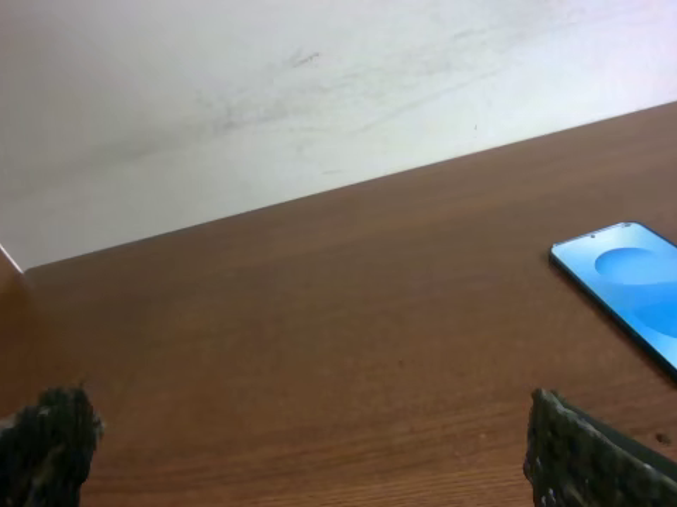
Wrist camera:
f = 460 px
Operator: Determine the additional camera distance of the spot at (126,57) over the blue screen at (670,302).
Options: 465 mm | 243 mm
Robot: 243 mm
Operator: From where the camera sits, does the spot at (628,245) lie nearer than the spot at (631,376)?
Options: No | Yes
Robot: No
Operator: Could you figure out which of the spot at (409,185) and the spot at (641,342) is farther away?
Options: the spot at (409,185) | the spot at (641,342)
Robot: the spot at (409,185)
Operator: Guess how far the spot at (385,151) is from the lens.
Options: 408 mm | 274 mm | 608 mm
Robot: 608 mm
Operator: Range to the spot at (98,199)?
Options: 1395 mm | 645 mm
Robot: 645 mm
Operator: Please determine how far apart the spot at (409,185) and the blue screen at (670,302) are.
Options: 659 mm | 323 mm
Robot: 323 mm
